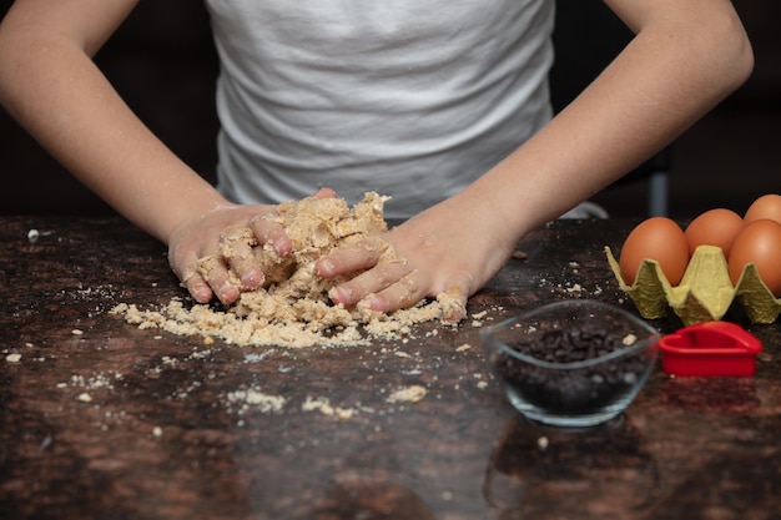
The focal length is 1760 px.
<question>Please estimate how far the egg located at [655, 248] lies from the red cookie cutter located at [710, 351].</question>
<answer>about 0.14 metres</answer>
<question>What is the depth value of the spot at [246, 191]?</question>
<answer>about 1.69 metres</answer>
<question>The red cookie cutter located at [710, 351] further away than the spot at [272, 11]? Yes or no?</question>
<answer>no</answer>
